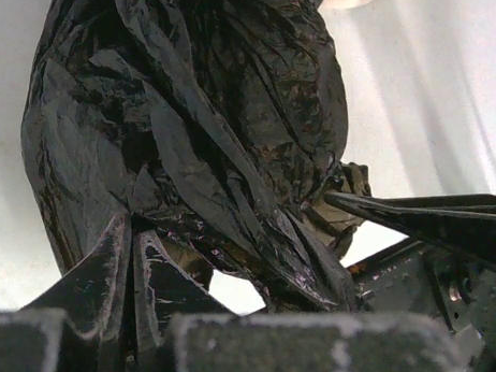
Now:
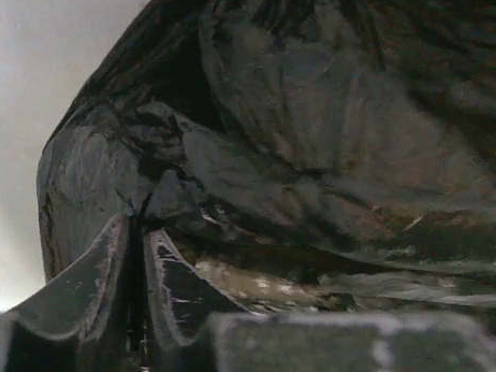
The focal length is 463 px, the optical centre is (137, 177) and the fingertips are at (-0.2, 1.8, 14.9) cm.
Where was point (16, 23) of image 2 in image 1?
out of view
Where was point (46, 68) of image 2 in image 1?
[2, 61]
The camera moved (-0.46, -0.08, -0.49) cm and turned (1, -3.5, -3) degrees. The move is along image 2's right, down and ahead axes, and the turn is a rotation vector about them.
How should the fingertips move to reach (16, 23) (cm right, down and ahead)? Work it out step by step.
In image 1: out of view, so can't triangulate
Depth by eye ≈ 32.1 cm
Right of the camera = (x - centre x) × depth / focal length = (16 - 137) × 32.1 / 463 = -8.4 cm
Down from the camera = (y - centre y) × depth / focal length = (23 - 177) × 32.1 / 463 = -10.7 cm
Offset = (right, down, depth) - fingertips = (-8.4, -10.7, 32.1) - (-0.2, 1.8, 14.9) = (-8.2, -12.5, 17.2) cm
If I closed now, would that point be between the fingertips? no
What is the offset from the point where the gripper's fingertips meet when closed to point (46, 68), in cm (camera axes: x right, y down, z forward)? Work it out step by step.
In image 1: (2, 61)
Lens distortion: small
Without the rotation = (2, 61) rotated by (-1, 3.5, 3) degrees = (39, 65)
Shift in x = 39 - 46 = -7 px, too small to triangulate
Depth by eye ≈ 32.4 cm
Right of the camera = (x - centre x) × depth / focal length = (46 - 137) × 32.4 / 463 = -6.4 cm
Down from the camera = (y - centre y) × depth / focal length = (68 - 177) × 32.4 / 463 = -7.6 cm
Offset = (right, down, depth) - fingertips = (-6.4, -7.6, 32.4) - (-0.2, 1.8, 14.9) = (-6.2, -9.4, 17.5) cm
If I closed now, would that point be between the fingertips? no
